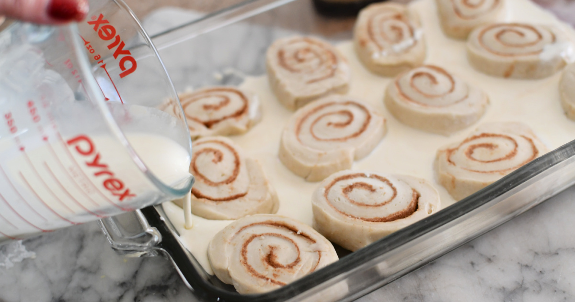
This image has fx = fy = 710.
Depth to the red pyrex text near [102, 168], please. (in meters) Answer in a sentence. Along the camera's viewing axis, the red pyrex text near [102, 168] is 0.330 meters out.
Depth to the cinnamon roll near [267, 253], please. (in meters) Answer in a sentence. Along the camera's viewing axis, the cinnamon roll near [267, 253] is 0.403 meters out.
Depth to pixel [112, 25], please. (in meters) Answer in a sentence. Along the camera's viewing axis, pixel [112, 25] is 0.421 meters out.
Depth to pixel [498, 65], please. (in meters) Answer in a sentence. Along the camera's viewing axis, pixel [498, 65] is 0.530 meters out.
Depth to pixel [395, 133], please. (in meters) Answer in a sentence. Along the camera's viewing axis, pixel [395, 133] is 0.511 meters out.
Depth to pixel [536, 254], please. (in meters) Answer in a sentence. Along the camera's viewing axis, pixel [536, 254] is 0.430 meters out.
